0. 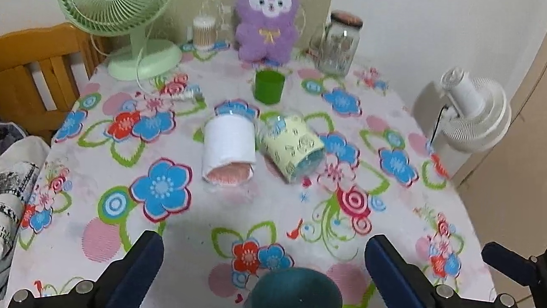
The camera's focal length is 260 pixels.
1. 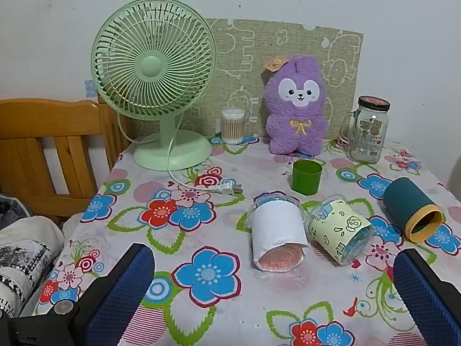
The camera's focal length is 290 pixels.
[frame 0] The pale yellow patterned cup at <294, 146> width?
6.6cm
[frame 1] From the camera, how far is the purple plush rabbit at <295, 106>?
60.9cm
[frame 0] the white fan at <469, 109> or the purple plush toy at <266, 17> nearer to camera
the purple plush toy
